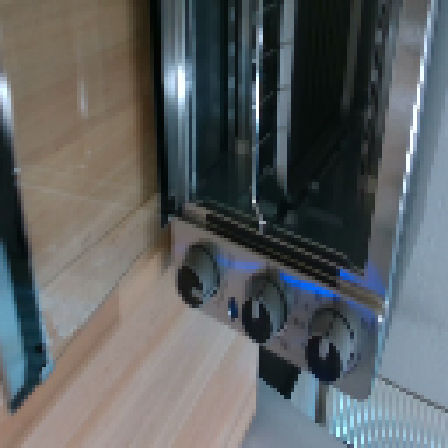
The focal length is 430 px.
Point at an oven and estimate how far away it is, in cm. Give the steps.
Pixel: (288, 131)
Edges: (162, 199), (404, 199)
Size in the image = 404 - 162 = 242 px
Real size ≈ 20.4 cm
Depth = focal length · real size / size in the image = 430 · 20.4 / 242 = 36.2 cm
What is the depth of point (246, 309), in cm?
36.8
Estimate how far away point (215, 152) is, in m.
0.443
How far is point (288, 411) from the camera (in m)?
0.866
